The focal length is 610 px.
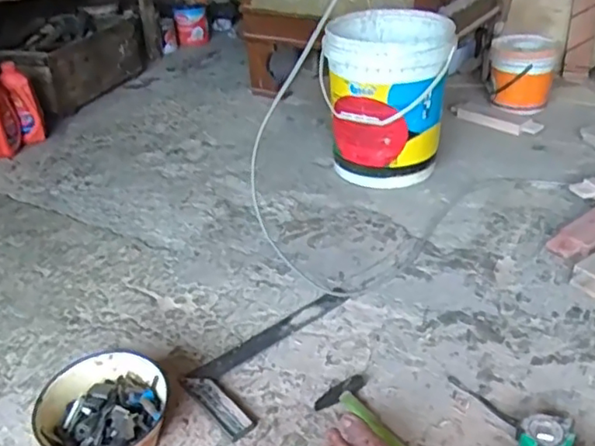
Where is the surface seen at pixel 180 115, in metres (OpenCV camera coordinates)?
(-0.397, -0.364, 2.062)

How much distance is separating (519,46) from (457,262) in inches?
33.96

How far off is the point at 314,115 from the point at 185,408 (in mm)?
1204

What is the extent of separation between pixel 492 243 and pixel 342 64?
527mm

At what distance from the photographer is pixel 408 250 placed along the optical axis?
1.29 metres

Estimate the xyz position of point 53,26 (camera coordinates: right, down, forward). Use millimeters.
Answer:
(-920, -740, 2283)

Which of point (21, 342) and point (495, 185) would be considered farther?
point (495, 185)

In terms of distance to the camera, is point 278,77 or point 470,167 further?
point 278,77

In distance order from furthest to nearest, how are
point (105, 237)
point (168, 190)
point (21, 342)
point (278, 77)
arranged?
point (278, 77) > point (168, 190) > point (105, 237) > point (21, 342)

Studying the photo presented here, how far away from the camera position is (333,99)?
148.4 cm

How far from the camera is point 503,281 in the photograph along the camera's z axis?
1187 mm

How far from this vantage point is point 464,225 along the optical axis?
53.84 inches

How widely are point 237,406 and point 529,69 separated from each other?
1.34m

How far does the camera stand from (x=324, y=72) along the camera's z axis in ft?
4.94

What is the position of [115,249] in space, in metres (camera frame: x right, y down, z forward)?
(-0.403, 0.058, 1.345)

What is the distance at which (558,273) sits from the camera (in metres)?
1.20

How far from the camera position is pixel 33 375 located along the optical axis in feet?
3.37

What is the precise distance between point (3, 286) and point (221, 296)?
449 millimetres

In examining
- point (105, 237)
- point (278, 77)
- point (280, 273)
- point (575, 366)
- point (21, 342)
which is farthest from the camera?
point (278, 77)

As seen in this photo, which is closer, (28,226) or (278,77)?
(28,226)

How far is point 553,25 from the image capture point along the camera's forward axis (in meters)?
2.15

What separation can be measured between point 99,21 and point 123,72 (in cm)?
23.7

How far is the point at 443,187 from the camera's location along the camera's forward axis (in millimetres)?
1512
